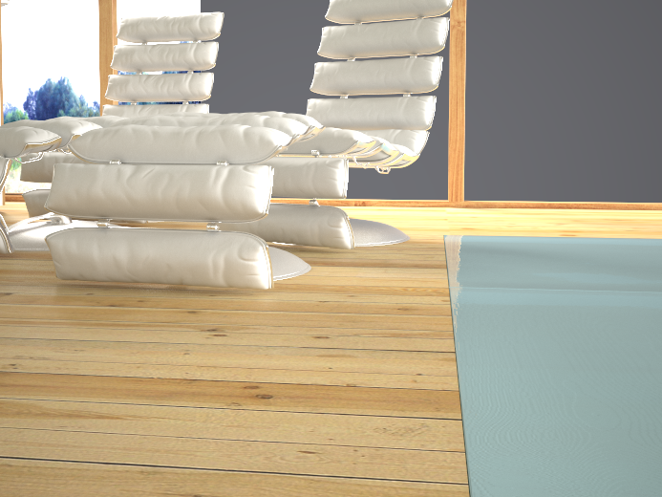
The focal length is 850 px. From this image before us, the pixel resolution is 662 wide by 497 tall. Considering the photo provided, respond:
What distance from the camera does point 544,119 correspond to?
4.30 metres

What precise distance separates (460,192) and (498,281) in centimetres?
225

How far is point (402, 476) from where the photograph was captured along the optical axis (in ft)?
3.09

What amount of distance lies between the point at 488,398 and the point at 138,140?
1.21 meters

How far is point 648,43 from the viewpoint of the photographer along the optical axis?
4192mm

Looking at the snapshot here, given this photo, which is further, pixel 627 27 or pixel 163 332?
pixel 627 27

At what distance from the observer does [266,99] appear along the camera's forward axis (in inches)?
175

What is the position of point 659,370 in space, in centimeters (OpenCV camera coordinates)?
(52, 19, 136)

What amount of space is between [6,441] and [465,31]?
3.66 metres

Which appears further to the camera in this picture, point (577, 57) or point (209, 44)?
point (577, 57)

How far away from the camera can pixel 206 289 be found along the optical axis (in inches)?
80.7

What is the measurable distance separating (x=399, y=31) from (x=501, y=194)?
4.72ft

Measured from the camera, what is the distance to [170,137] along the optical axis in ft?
6.78

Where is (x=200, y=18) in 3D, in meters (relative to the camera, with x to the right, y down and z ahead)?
(-0.63, -1.11, 4.02)

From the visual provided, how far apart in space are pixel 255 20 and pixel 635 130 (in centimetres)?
204

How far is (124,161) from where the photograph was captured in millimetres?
2093

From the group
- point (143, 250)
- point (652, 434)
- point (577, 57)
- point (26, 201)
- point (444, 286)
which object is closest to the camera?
point (652, 434)

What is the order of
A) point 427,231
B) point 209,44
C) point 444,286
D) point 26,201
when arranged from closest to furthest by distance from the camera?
point 444,286, point 427,231, point 26,201, point 209,44

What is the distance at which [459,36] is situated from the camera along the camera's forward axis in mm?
4274

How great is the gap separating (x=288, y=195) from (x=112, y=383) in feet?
4.94

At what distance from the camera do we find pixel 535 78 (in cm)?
428

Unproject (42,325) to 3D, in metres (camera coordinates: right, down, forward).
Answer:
(-0.56, 0.15, 1.66)

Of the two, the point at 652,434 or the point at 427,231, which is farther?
the point at 427,231
